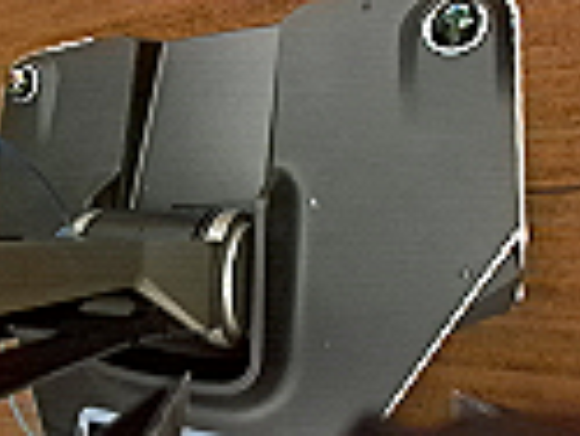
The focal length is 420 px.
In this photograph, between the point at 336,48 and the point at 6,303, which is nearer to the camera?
the point at 6,303

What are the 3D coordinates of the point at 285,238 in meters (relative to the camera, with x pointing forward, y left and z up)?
(0.410, 0.005, -0.020)

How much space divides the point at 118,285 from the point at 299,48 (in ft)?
1.078

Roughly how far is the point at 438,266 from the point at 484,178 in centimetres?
9.0

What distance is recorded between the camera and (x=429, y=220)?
0.397m

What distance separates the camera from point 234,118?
504mm

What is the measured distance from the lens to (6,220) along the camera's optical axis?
540 mm

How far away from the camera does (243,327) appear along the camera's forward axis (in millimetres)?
370

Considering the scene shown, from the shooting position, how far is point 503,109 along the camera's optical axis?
1.305ft

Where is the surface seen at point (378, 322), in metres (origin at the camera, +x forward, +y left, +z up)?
(0.387, -0.079, -0.095)

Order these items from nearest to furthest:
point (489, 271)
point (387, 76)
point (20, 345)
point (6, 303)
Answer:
point (6, 303), point (20, 345), point (489, 271), point (387, 76)

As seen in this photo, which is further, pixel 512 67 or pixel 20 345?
pixel 512 67

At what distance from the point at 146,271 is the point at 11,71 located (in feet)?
1.515

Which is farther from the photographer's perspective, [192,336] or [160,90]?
[160,90]

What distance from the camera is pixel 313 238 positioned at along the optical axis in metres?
0.412

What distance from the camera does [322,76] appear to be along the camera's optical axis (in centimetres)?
44.8

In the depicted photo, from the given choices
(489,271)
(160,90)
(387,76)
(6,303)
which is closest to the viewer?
(6,303)

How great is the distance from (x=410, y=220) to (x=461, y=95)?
0.128 metres

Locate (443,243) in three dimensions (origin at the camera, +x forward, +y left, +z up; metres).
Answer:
(0.390, -0.136, -0.023)

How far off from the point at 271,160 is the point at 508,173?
0.220m

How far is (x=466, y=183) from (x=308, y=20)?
0.242m

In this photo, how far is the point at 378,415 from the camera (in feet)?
1.092

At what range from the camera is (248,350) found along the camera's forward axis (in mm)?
405
